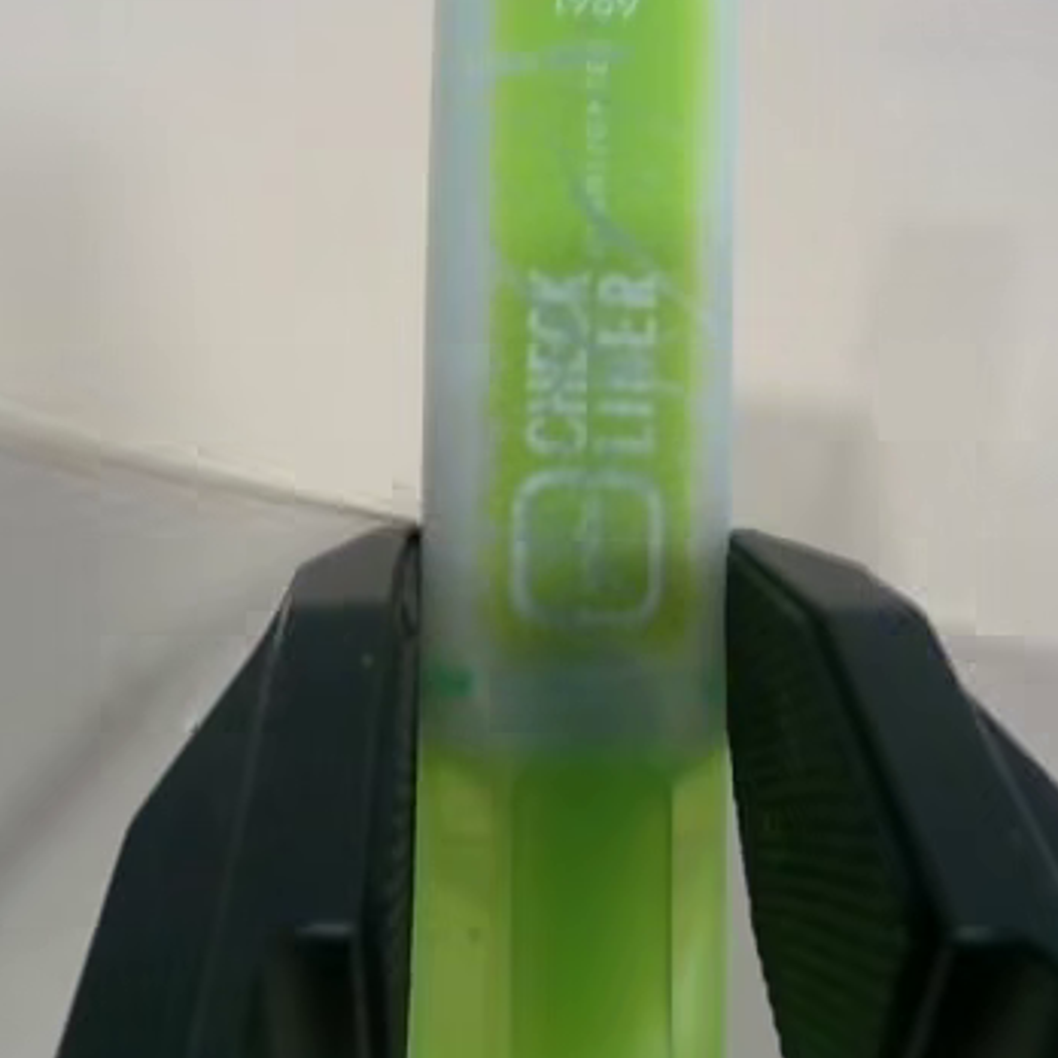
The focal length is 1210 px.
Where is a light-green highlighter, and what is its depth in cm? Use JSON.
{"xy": [582, 366], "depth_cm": 8.8}
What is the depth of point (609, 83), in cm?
9.1
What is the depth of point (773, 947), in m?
0.08
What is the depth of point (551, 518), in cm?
8.8
